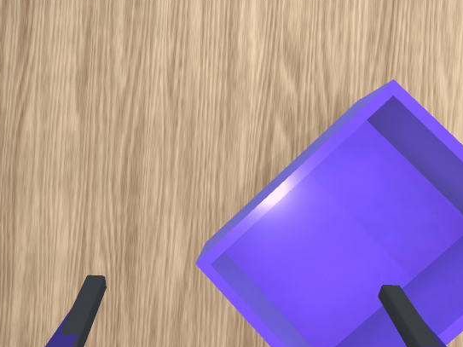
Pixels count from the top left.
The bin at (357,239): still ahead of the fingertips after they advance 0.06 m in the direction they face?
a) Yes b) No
a
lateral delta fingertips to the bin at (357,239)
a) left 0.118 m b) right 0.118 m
b
